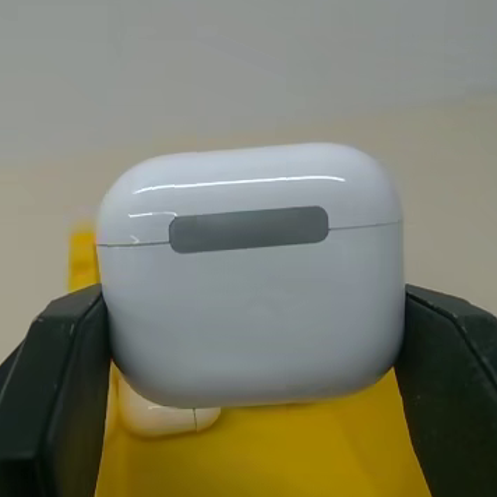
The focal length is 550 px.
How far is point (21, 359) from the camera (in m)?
0.071
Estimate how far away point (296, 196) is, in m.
0.081
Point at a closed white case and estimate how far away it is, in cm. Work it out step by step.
Position in the image: (249, 279)
Edge pixels: (104, 300), (403, 257)
Span in the image = √((403 - 104)² + (300 - 257)²) = 302 px
True span ≈ 4.7 cm
Distance from the camera = focal length × true span / span in the image = 550 × 4.7 / 302 = 8.6 cm
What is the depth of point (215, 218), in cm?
8.2
